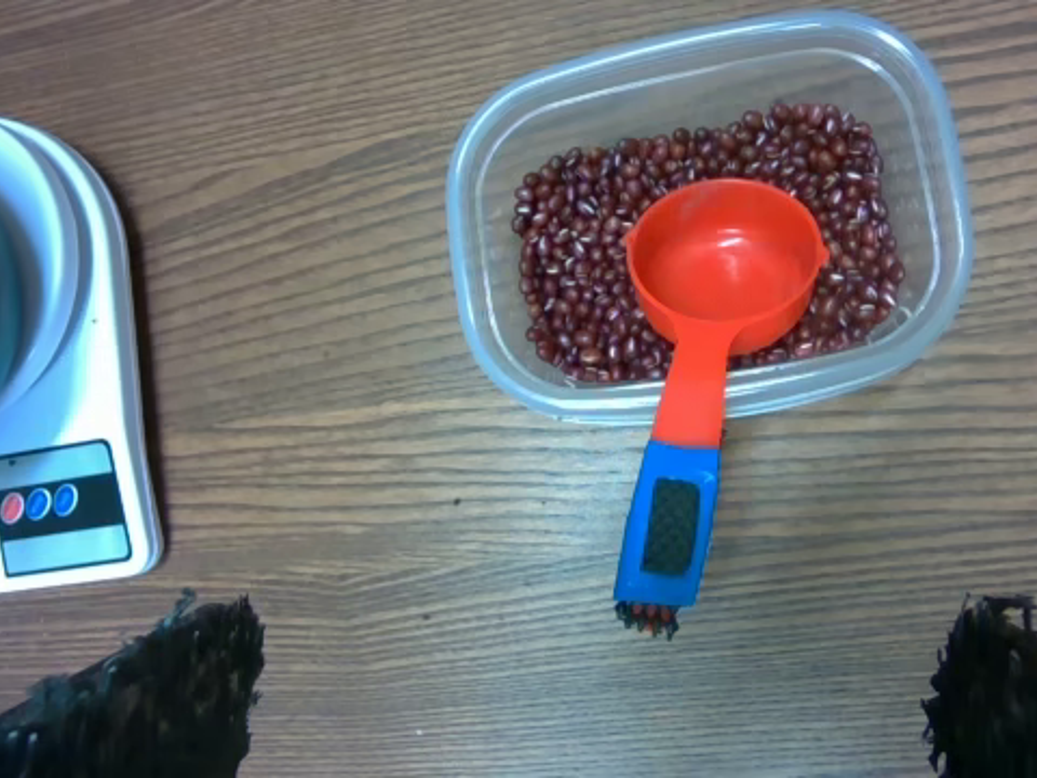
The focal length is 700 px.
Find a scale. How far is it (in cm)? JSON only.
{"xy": [39, 508], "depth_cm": 31.4}
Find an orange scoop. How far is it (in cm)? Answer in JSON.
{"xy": [726, 247], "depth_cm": 26.0}
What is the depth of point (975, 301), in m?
0.27
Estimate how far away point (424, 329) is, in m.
0.31
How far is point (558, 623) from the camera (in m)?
0.29
